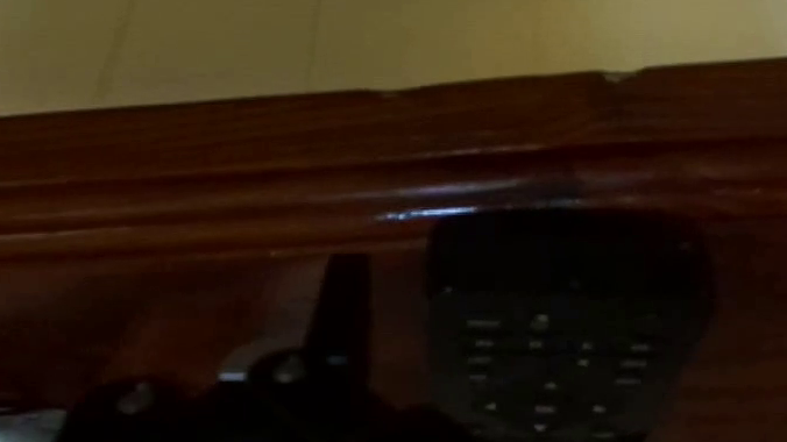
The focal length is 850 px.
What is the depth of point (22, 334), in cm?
22.1
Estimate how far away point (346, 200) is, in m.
0.184
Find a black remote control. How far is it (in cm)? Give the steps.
Pixel: (567, 332)
Opposite edges: (427, 348), (701, 338)
Span in the image = √((701 − 427)² + (348 − 338)²) = 274 px
Real span ≈ 5.8 cm
Depth = focal length × real span ÷ span in the image = 850 × 5.8 ÷ 274 = 18.0 cm
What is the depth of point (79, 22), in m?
0.358
